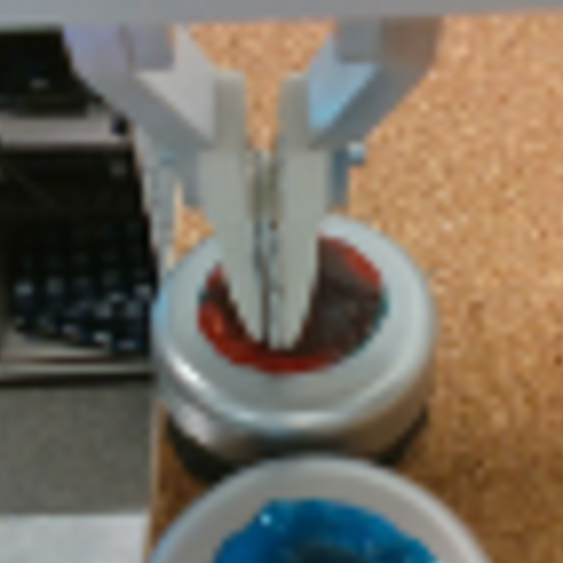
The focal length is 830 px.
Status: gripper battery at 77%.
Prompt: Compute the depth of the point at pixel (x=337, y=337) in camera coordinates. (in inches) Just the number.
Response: 7.1

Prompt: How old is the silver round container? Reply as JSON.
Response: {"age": null, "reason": "can't tell from the photo"}

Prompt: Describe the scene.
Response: A pale gripper reaches down over a silvery round container with a dark, red-edged opening. In front of it is a white round container with something bright blue inside. They are on a speckled tan surface, with darker objects off to the left.

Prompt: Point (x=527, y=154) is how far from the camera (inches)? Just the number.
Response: 11.2

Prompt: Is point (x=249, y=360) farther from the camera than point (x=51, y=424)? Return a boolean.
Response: false

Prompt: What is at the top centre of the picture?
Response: Pale grey gripper jaws.

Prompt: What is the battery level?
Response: 77%

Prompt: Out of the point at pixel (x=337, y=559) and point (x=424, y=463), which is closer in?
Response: point at pixel (x=337, y=559)

